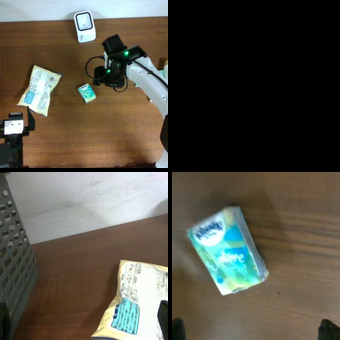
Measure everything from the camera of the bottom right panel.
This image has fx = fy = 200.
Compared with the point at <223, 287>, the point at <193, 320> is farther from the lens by 3.0 inches.
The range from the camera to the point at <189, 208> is 8.3 inches.
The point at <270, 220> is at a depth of 7.4 inches.
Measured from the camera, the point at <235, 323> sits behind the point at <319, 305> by 1.8 inches.
